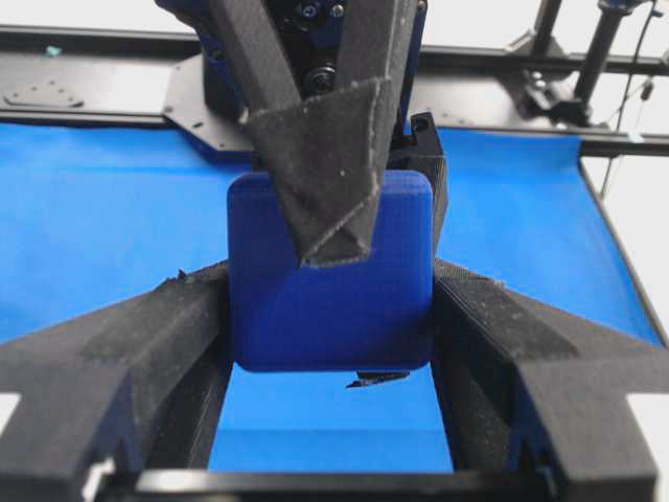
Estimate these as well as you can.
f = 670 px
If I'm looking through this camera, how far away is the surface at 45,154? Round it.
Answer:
That's 62 centimetres.
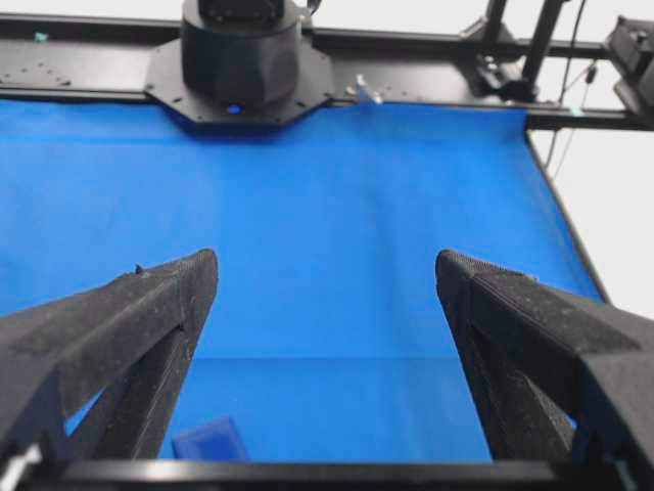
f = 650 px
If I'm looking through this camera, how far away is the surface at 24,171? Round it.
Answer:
That's 61 centimetres.
